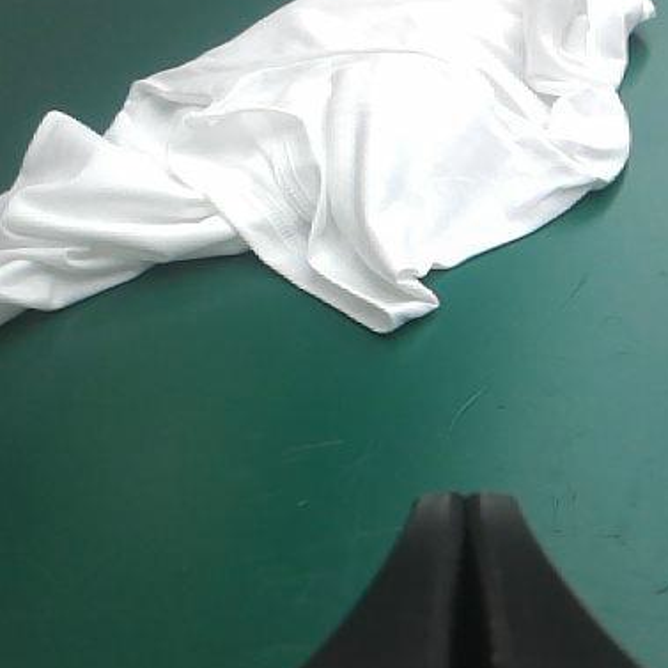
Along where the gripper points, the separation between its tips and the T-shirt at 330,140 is 330 millimetres.
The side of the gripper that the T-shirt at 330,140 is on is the left.
